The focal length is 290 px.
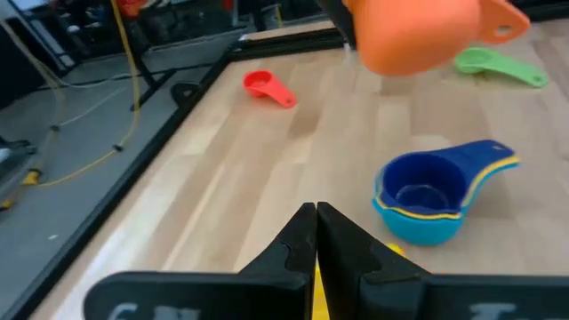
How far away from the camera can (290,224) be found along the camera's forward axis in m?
0.08

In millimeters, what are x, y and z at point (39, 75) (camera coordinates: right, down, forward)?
(-3326, -1189, 3830)

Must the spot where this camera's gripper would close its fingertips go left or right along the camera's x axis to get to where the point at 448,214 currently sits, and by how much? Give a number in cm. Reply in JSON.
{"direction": "right", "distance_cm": 12.6}

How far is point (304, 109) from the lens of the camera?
513mm

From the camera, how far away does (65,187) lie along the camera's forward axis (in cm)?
224.2

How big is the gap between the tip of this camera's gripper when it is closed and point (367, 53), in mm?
115

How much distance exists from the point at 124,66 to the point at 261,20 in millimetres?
2586

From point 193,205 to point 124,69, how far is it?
4.21m

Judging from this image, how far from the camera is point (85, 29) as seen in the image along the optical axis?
7.750 ft

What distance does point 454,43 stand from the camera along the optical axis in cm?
14.8

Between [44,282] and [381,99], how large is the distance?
0.54m

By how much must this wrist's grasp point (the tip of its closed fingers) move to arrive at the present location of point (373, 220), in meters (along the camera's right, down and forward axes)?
(0.087, 0.045, 0.212)

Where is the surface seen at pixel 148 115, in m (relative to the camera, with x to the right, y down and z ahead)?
(-1.338, -0.469, 2.780)

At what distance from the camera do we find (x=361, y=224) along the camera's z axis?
32.2cm

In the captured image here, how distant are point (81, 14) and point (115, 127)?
0.98m

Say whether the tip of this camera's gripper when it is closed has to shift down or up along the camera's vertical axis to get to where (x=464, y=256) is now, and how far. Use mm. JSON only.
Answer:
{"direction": "down", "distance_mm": 69}

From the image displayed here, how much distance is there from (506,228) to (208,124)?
48.5cm

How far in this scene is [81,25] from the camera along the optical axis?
7.551 feet

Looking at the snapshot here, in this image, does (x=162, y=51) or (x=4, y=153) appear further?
(x=162, y=51)

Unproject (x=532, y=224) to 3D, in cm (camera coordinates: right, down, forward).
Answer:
(23.6, 5.9, 27.4)

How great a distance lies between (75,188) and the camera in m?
2.20

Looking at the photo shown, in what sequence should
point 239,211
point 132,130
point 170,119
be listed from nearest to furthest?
1. point 239,211
2. point 170,119
3. point 132,130

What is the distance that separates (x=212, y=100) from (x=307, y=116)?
0.25 m

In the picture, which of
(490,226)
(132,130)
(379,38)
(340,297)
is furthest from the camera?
(132,130)

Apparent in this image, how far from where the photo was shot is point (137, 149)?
2.37m

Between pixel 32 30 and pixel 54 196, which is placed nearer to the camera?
pixel 54 196
